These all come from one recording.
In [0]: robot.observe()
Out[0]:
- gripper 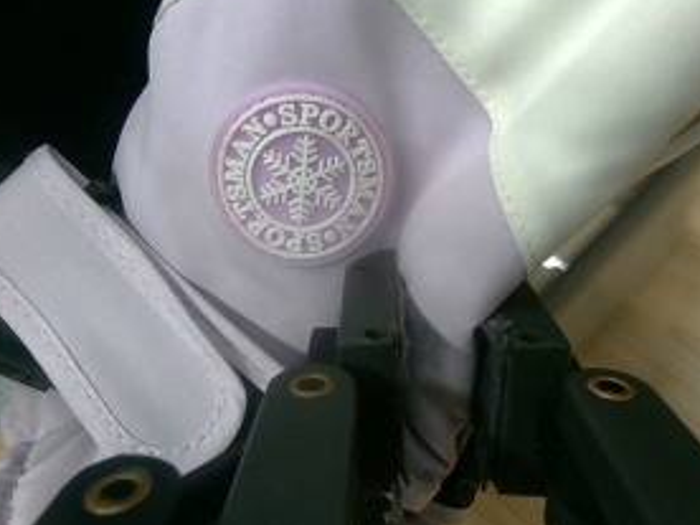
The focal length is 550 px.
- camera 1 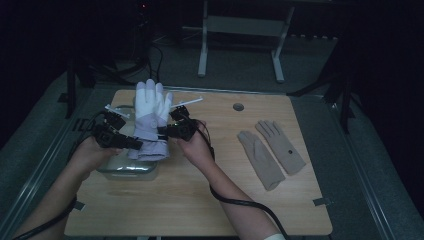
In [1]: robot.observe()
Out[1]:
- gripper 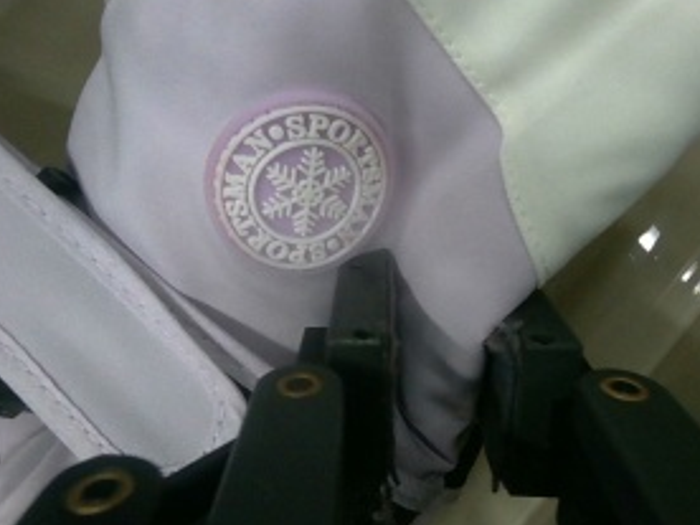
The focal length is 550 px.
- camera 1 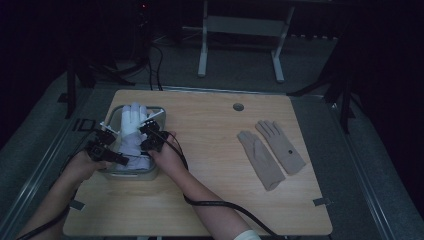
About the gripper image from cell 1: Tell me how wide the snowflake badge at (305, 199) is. approx. 26 mm
